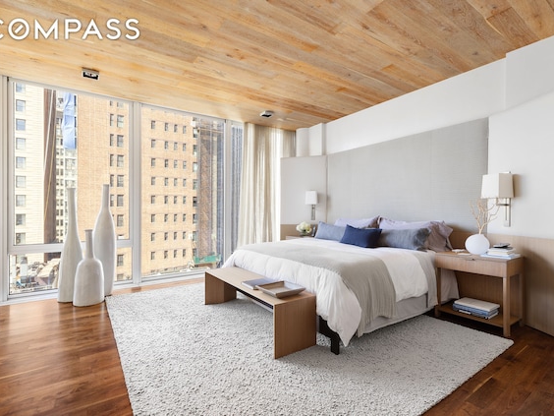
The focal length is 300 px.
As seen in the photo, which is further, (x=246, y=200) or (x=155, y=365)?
(x=246, y=200)

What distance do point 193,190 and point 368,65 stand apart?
3.03 meters

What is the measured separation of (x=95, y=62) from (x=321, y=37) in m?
2.30

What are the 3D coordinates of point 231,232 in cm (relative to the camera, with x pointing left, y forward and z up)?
(78, 513, -42)

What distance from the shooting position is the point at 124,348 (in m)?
2.31

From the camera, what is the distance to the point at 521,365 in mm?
2025

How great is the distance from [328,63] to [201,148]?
99.1 inches

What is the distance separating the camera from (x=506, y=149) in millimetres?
2838

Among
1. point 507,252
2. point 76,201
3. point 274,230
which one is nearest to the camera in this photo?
point 507,252

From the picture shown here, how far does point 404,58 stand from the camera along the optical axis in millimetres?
3042

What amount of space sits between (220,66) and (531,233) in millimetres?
3376

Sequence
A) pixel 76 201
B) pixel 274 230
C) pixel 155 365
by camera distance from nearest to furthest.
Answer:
pixel 155 365 → pixel 76 201 → pixel 274 230

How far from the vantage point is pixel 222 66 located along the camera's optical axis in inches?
126

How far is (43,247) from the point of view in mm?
3716

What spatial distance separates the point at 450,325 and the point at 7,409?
10.6ft

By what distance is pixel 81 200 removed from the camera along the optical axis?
397 centimetres

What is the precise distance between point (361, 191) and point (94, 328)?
3.65 metres

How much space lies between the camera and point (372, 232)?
3470mm

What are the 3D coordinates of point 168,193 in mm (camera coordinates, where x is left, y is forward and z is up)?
(1634, 4552, 222)

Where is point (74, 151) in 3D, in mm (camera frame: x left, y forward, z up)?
(2614, 3907, 722)

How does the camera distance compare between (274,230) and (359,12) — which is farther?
(274,230)

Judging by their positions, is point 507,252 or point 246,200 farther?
point 246,200

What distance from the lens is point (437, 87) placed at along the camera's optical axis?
12.0 ft
